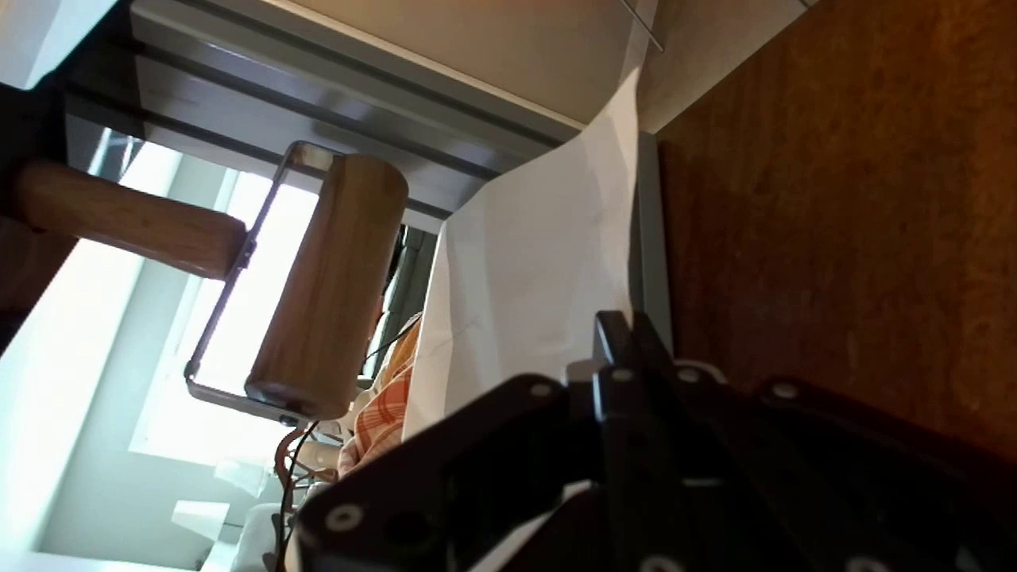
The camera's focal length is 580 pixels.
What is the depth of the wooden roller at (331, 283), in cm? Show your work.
Physical span ≈ 3.6 cm
Opposite edges: (292, 269), (376, 300)
Span in pixels = √((376 − 292)² + (300 − 269)²) = 90 px
Distance = focal length × physical span ÷ span in pixels = 580 × 3.6 ÷ 90 = 23.2 cm
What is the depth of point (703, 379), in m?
0.126
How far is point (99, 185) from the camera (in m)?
0.222
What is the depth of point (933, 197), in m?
0.171
